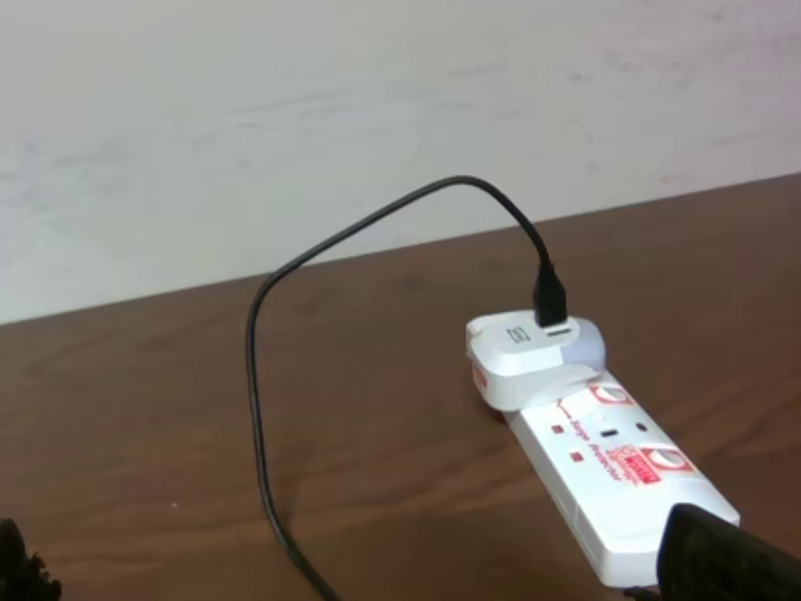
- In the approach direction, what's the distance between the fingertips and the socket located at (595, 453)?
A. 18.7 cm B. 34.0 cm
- A
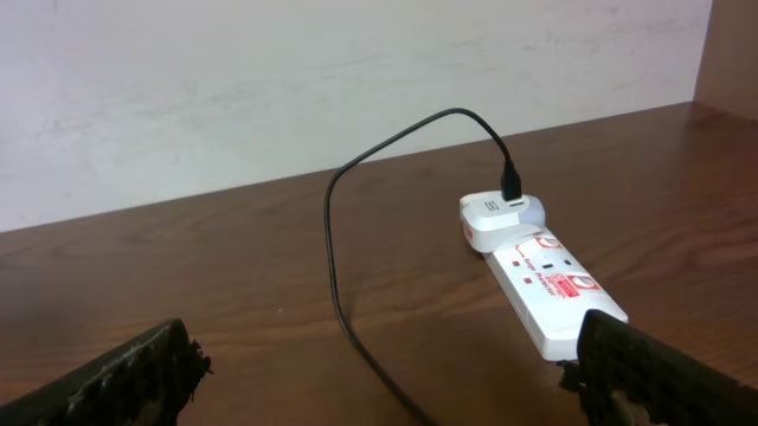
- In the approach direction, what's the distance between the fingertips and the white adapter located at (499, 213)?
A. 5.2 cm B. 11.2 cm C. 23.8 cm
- C
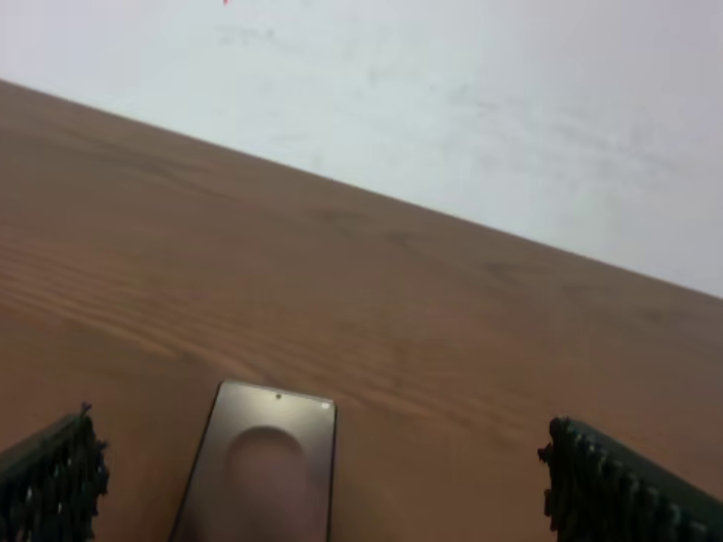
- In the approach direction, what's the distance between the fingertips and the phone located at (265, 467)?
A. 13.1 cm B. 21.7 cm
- A
